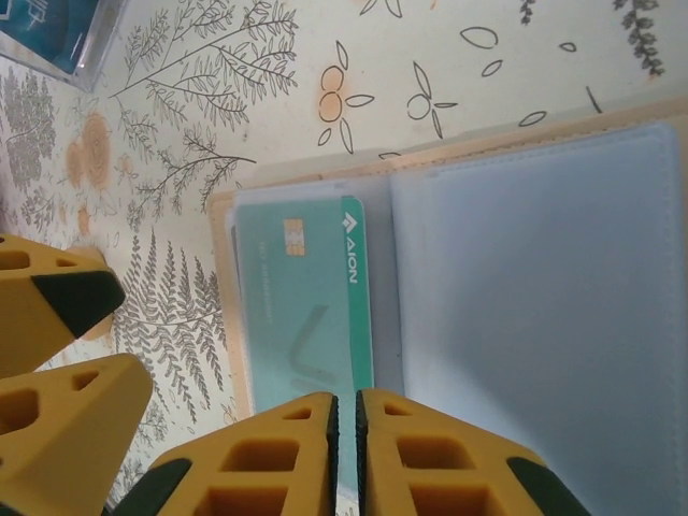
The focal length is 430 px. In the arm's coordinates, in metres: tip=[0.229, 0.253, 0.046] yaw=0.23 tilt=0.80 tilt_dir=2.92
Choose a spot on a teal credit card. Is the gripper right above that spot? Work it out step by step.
Teal credit card: at (302, 260)
Going straight down, the gripper lands at: (426, 368)
Offset right in the image ~ -0.034 m
Offset up in the image ~ 0.030 m
Image right, in the arm's axes = (cos(yaw), sin(yaw)) = (cos(0.23), sin(0.23)) = (0.974, 0.228)
Image up, in the arm's axes = (-sin(yaw), cos(yaw)) = (-0.228, 0.974)
Move = offset right * image right + offset up * image up = -0.034 * (0.974, 0.228) + 0.030 * (-0.228, 0.974) = (-0.040, 0.021) m
Goal = tip + move = (0.229, 0.253) + (-0.040, 0.021) = (0.189, 0.274) m
Length of the move = sqrt((-0.040)**2 + 0.021**2) = 0.045 m
Lined up (within 0.02 m)? 0.045 >= 0.02, so no
